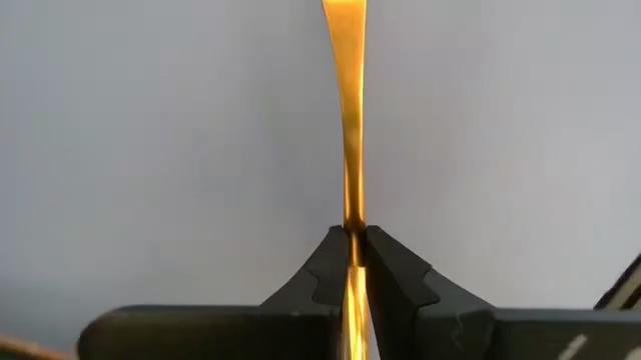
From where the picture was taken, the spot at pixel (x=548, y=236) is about 5.4 inches away.
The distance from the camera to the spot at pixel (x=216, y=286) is 4.8 inches.
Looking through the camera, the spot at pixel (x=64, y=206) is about 4.2 inches away.
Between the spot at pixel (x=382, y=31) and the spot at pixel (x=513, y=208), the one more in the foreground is the spot at pixel (x=382, y=31).
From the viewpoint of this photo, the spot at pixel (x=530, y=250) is 5.5 inches away.
